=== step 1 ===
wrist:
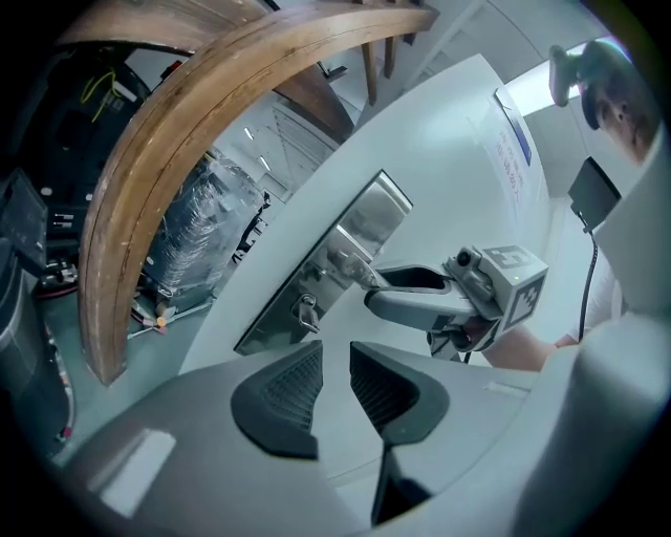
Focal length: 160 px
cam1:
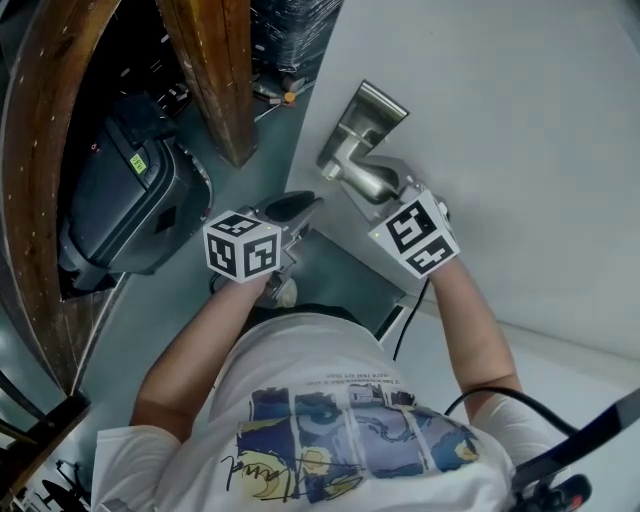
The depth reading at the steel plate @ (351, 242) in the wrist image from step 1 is 191 millimeters.
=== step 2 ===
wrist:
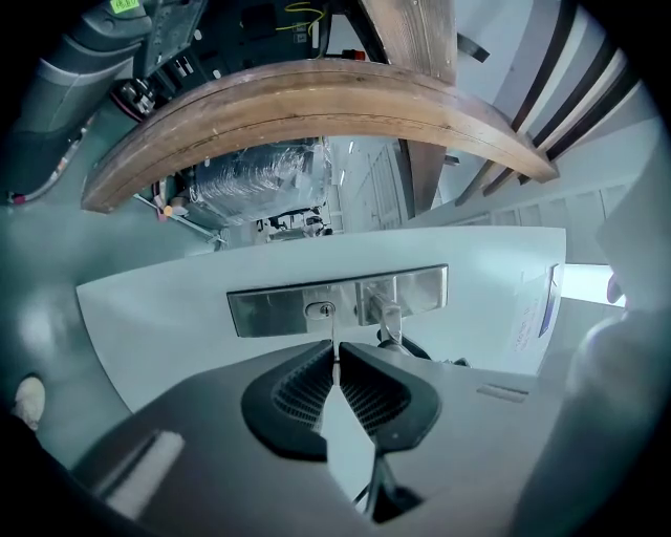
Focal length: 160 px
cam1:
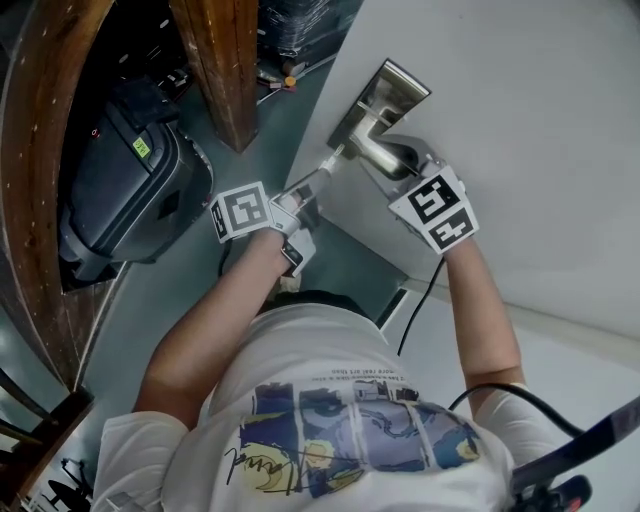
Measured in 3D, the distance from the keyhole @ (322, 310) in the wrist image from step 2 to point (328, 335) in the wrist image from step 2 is 40 millimeters.
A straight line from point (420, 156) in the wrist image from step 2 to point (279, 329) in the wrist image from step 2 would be 984 millimeters long.
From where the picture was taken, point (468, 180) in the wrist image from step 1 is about 221 millimeters away.
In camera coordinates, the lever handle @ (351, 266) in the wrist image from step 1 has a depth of 143 millimeters.
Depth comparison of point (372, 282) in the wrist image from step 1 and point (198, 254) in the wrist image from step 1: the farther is point (198, 254) in the wrist image from step 1.
